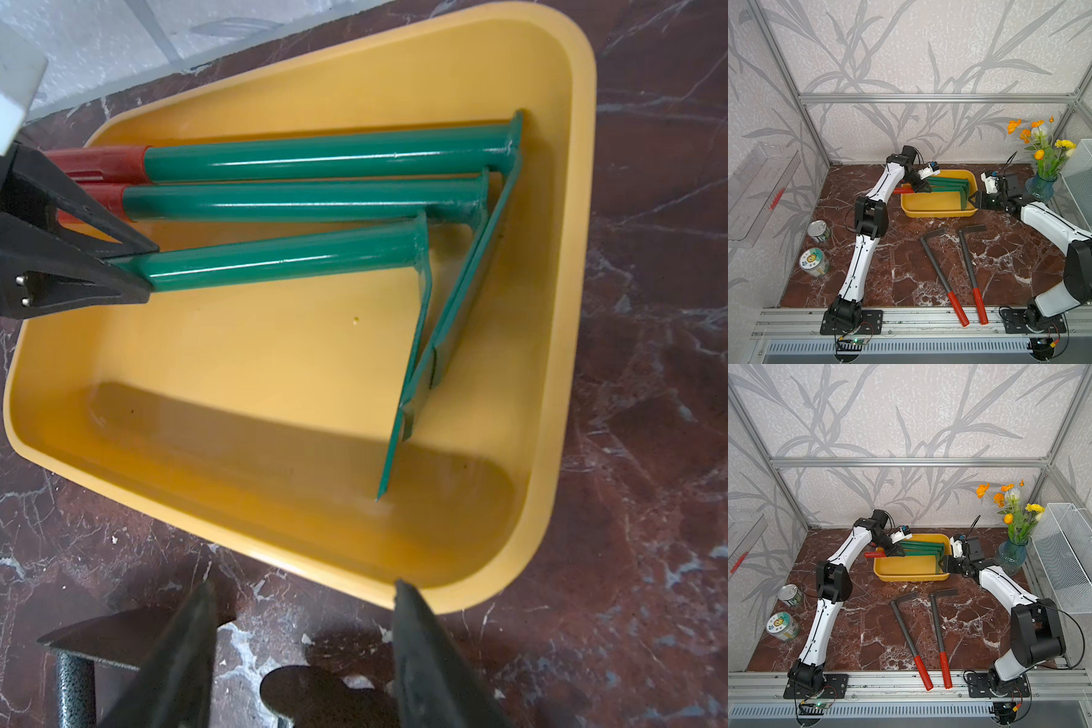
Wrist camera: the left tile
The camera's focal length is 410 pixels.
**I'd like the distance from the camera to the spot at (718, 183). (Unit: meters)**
0.223 m

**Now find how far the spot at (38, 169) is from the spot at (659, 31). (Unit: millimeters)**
337 mm

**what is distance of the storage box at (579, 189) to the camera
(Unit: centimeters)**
16.3 cm

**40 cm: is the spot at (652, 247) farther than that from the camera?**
no

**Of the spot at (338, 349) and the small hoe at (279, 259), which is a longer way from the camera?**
the spot at (338, 349)

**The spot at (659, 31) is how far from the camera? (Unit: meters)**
0.248 m

